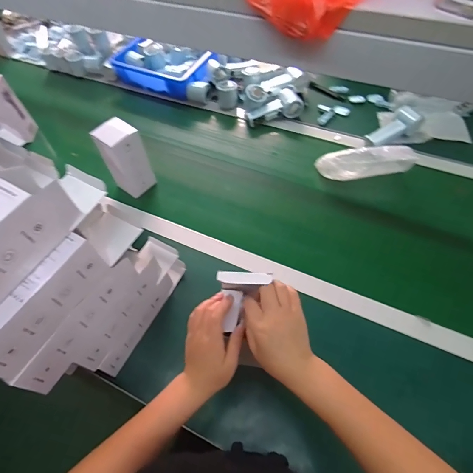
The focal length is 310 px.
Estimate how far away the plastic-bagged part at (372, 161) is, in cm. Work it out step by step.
Opposite edges: (316, 169), (416, 154)
True size ≈ 24.1 cm
Size in pixels = √((416 − 316)² + (169 − 154)²) = 101 px
Distance from the camera = focal length × true size / size in pixels = 310 × 24.1 / 101 = 74.0 cm
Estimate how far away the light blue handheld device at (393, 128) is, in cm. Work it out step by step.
Opposite edges: (366, 146), (411, 108)
True size ≈ 15.4 cm
Size in pixels = √((411 − 366)² + (146 − 108)²) = 59 px
Distance from the camera = focal length × true size / size in pixels = 310 × 15.4 / 59 = 80.9 cm
